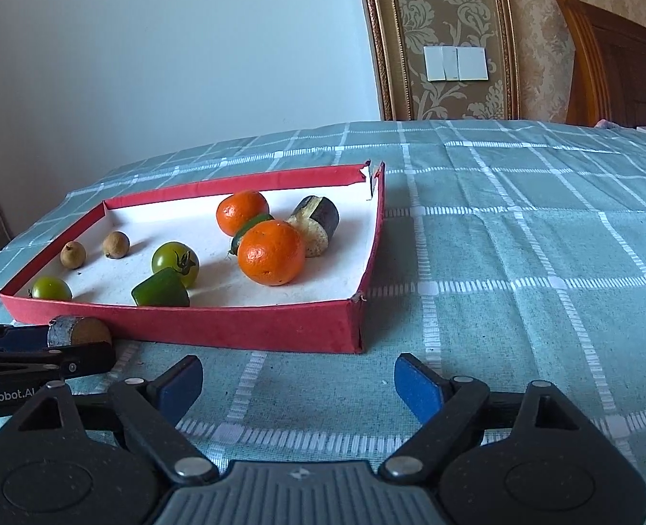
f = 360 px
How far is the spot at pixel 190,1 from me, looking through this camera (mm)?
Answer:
around 671 millimetres
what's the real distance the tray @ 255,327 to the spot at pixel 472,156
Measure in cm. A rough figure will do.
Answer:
around 36 centimetres
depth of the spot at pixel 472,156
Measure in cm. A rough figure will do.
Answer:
around 40 centimetres
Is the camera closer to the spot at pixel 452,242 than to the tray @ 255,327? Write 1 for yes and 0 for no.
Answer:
0
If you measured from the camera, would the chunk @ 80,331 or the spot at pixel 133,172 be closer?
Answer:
the chunk @ 80,331
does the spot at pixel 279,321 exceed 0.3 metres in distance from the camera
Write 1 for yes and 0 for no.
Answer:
0
